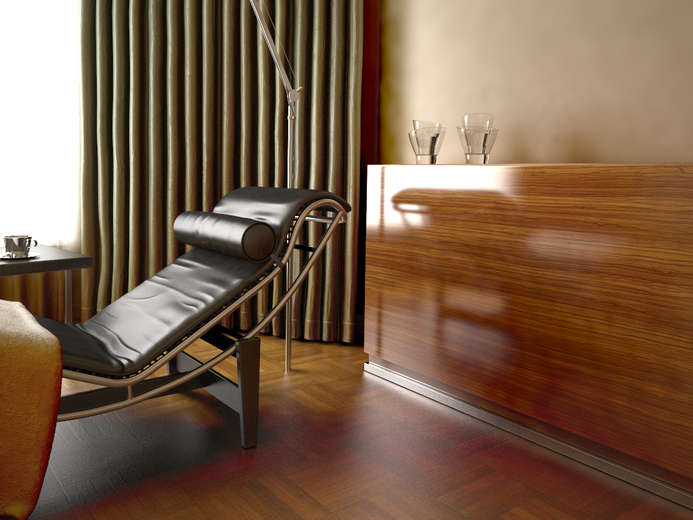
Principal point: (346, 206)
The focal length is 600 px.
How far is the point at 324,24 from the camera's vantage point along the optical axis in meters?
2.98

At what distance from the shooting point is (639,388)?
64.6 inches

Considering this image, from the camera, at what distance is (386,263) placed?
97.0 inches

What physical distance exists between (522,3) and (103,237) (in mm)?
2358

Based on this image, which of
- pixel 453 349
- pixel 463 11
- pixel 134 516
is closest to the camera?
pixel 134 516

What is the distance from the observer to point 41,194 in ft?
10.2

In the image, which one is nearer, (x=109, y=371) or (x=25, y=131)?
(x=109, y=371)

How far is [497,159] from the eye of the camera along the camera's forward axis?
255 cm

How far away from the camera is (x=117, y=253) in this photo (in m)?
3.13

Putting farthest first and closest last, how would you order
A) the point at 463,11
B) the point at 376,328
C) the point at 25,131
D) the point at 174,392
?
the point at 25,131 → the point at 463,11 → the point at 376,328 → the point at 174,392

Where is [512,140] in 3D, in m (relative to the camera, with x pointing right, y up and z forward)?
(0.69, 0.27, 2.49)

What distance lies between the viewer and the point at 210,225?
2.03 m

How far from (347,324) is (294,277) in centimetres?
36

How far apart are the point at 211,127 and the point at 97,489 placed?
1.90 metres

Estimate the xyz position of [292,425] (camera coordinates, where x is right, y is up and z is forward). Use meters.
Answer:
(-0.18, -0.74, 2.03)

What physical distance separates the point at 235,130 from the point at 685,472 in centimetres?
241

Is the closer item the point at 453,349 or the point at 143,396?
the point at 143,396

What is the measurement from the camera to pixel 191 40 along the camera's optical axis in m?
3.06

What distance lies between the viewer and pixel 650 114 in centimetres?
204

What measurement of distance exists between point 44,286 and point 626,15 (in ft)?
9.82

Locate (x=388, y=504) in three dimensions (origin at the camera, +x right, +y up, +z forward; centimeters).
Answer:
(11, -77, 155)

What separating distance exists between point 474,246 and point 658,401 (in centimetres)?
73

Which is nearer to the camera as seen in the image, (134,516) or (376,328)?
(134,516)
